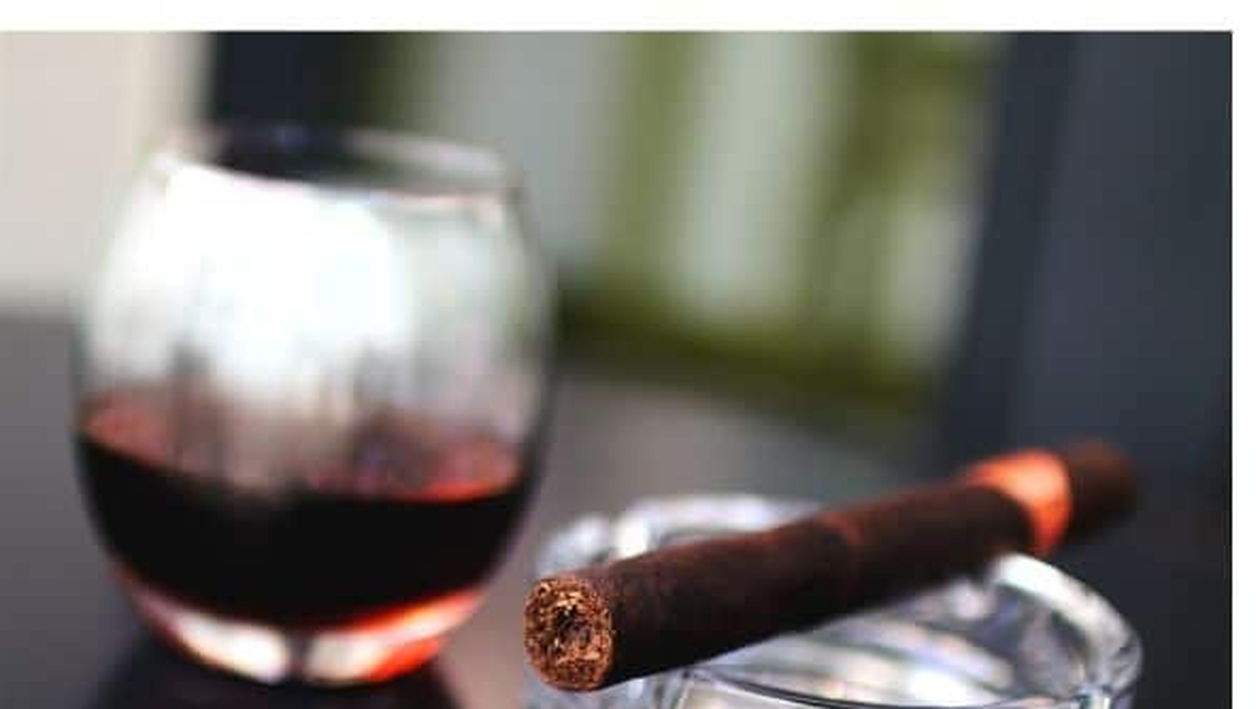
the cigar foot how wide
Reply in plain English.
Width-wise, the cigar foot comes in at 1.9cm.

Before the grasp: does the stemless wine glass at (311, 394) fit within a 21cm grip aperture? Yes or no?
yes

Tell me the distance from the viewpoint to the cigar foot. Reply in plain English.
The estimated depth of the cigar foot from the camera is 45.0cm.

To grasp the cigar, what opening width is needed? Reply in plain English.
To grasp the cigar, the gripper must open about 1.8cm.

